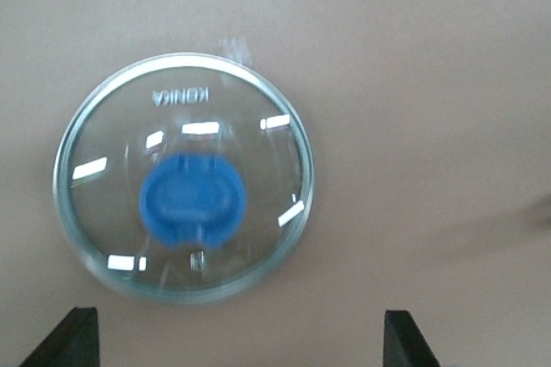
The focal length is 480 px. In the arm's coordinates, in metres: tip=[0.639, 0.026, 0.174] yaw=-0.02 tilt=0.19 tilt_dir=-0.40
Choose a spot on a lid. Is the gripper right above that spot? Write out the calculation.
Lid: pixel (183, 168)
Where the gripper would land: (215, 194)
Gap right in the picture ≈ -0.020 m
Gap up in the picture ≈ 0.018 m
Picture right, in the arm's axes = (cos(yaw), sin(yaw)) = (cos(-0.02), sin(-0.02)) = (1.000, -0.020)
Picture up, in the arm's axes = (-sin(yaw), cos(yaw)) = (0.020, 1.000)
Move = gap right × picture right + gap up × picture up = -0.020 × (1.000, -0.020) + 0.018 × (0.020, 1.000) = (-0.020, 0.018) m
Goal = tip + move = (0.639, 0.026) + (-0.020, 0.018) = (0.619, 0.044) m
Distance to move = √((-0.020)² + 0.018²) = 0.027 m
Lined up (within 0.02 m)? 0.027 ≥ 0.02, so no
